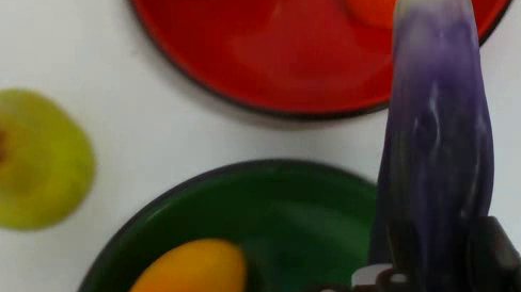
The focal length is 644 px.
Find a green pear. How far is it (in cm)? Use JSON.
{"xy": [38, 162], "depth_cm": 32.4}
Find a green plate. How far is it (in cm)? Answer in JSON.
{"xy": [279, 215], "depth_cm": 36.4}
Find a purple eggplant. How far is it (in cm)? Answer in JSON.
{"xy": [439, 151], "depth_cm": 18.6}
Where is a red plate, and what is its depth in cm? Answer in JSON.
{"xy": [298, 53], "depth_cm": 39.0}
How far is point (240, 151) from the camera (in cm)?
38.5
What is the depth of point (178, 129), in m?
0.389
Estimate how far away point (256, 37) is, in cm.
39.5
